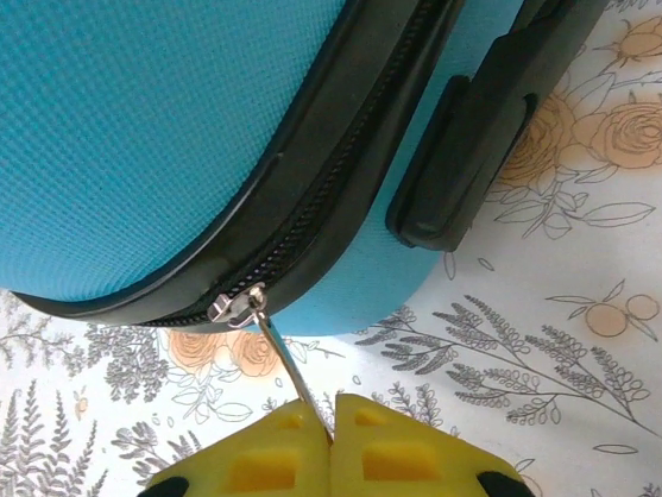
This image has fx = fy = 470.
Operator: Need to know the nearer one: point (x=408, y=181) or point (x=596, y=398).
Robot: point (x=408, y=181)
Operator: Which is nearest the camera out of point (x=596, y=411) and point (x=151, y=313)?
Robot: point (x=151, y=313)
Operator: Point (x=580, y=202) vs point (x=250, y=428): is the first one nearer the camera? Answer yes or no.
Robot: No
